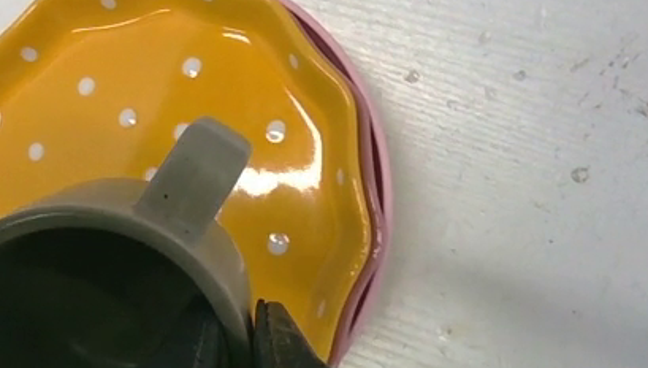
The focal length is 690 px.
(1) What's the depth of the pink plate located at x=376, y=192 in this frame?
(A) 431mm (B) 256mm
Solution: B
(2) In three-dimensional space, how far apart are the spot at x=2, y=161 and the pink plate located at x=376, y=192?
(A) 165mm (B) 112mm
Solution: A
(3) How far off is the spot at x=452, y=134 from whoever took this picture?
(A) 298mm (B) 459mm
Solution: A
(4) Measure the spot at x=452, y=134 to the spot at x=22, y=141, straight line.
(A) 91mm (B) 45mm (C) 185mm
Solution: C
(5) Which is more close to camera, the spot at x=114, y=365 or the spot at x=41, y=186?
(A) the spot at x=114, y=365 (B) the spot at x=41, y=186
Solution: A
